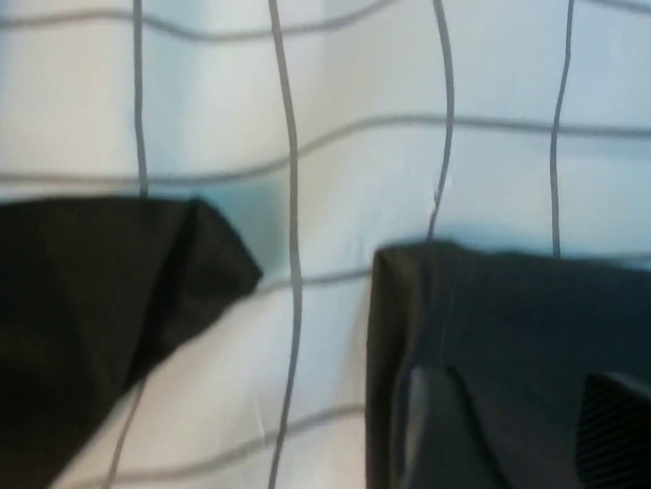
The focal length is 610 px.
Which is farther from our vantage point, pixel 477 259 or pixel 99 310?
pixel 477 259

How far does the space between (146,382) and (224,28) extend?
0.314ft

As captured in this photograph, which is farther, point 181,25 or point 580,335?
point 580,335

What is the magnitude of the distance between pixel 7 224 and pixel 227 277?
5.5cm

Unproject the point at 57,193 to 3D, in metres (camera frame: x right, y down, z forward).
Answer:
(-0.066, -0.012, 0.149)

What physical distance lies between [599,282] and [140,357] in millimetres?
131

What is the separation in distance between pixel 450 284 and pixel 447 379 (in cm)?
6.3

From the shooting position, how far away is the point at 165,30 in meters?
0.152

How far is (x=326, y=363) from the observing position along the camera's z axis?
5.93 inches

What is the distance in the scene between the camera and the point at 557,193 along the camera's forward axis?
0.188 meters

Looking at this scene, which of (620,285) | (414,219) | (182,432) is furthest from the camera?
(620,285)

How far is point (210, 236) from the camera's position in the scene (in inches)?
5.35

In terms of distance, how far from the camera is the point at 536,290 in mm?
178

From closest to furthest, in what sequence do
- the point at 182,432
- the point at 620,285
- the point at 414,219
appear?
1. the point at 182,432
2. the point at 414,219
3. the point at 620,285

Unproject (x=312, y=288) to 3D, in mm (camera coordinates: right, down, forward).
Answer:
(-3, 11, 145)

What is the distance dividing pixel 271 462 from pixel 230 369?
0.027 m

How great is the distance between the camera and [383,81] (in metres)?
0.163

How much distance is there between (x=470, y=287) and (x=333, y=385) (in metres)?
0.048

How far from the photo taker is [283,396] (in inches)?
5.73

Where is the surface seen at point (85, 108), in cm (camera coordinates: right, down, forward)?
(-5.9, -3.3, 14.9)

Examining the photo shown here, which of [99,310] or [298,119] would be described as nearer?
[99,310]

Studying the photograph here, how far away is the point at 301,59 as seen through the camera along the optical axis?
0.566 feet

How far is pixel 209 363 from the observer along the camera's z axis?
5.65 inches
